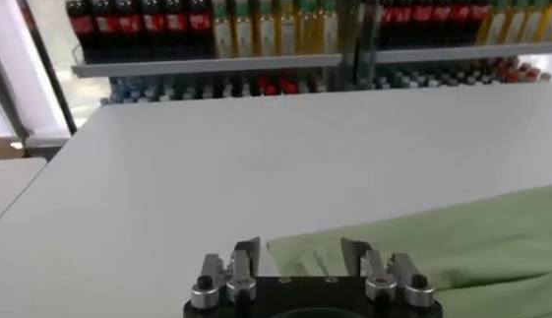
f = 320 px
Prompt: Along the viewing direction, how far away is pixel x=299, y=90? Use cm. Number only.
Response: 123.9

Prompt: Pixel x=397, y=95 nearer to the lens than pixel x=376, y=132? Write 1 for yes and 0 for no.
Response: 0

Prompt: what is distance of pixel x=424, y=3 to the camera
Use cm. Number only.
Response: 108.4

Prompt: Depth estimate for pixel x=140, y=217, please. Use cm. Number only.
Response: 36.2

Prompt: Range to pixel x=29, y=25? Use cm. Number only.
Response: 88.6

